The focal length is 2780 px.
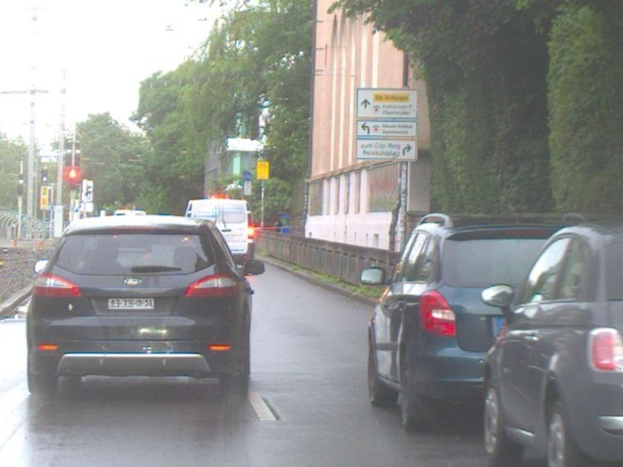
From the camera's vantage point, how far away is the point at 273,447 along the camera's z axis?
17677mm

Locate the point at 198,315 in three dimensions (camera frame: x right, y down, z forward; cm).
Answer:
(-87, 64, 2149)

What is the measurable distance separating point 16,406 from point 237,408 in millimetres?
1694

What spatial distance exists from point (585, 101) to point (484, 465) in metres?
26.8

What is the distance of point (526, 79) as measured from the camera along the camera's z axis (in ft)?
167

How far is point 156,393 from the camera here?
71.1ft

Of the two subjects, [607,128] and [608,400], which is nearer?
[608,400]

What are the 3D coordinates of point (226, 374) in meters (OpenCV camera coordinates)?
(-0.68, 1.13, 22.25)

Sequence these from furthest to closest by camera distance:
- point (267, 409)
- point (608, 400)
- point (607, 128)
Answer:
point (607, 128) → point (267, 409) → point (608, 400)

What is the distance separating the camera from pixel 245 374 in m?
22.2

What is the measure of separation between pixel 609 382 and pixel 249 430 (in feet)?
24.8

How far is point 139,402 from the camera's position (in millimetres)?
21383

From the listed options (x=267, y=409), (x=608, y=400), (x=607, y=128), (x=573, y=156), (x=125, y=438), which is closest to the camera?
(x=608, y=400)

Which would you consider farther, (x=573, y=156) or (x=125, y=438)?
(x=573, y=156)

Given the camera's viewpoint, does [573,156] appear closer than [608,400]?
No

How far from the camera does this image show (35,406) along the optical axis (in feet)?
70.1

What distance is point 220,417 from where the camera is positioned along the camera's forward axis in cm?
2131

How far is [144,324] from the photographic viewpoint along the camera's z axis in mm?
21319

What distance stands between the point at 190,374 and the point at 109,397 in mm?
790

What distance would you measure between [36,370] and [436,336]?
3883mm

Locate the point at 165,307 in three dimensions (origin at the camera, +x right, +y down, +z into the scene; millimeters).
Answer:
(-1127, 568, 21433)

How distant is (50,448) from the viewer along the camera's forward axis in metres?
17.6

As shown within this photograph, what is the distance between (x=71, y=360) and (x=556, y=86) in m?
30.1
